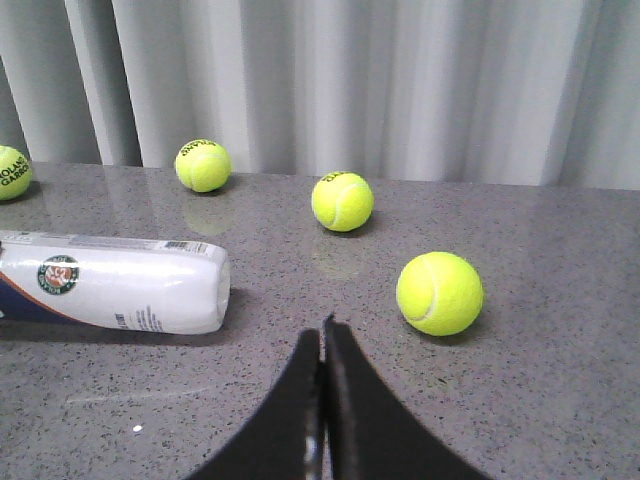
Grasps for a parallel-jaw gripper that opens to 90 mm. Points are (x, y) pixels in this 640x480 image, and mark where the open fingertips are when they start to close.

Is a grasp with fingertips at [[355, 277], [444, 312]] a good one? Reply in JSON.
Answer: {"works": false, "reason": "finger_hits_object"}

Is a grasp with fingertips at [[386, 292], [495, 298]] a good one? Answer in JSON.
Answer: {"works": true}

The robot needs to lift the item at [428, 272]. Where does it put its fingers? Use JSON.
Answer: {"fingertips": [[384, 295], [498, 297]]}

